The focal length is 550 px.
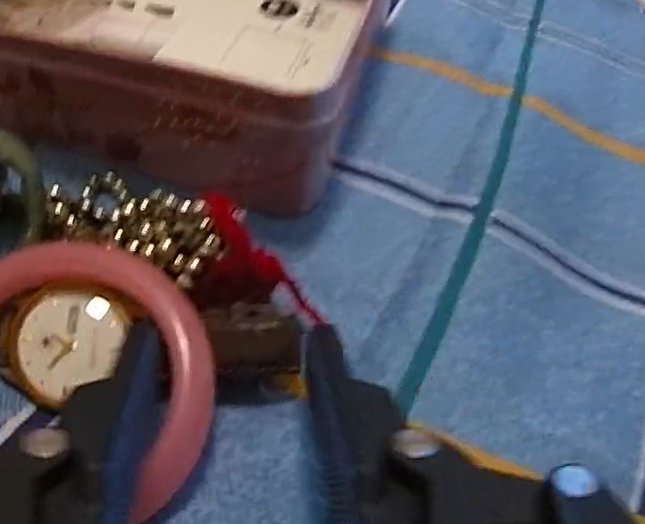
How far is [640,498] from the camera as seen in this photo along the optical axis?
0.124 meters

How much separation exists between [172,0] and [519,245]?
197 millimetres

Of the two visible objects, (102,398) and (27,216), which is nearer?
(102,398)

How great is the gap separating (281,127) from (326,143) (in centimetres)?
1.8

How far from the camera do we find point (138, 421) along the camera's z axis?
9.3cm

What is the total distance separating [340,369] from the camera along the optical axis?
10.5 centimetres

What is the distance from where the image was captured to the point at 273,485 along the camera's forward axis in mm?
123

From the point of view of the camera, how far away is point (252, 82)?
0.139 metres

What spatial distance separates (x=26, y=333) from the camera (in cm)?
13.0

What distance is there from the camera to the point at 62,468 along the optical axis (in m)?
0.072

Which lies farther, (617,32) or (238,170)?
(617,32)

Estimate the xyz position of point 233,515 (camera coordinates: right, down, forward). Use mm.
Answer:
(-18, 59, 116)

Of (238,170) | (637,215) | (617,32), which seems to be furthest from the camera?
(617,32)

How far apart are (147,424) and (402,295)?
0.282 feet

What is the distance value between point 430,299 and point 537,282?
0.128 feet

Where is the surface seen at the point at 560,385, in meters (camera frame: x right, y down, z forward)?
(0.070, 0.037, 0.147)

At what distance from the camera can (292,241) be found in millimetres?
171

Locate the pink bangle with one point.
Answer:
(195, 397)
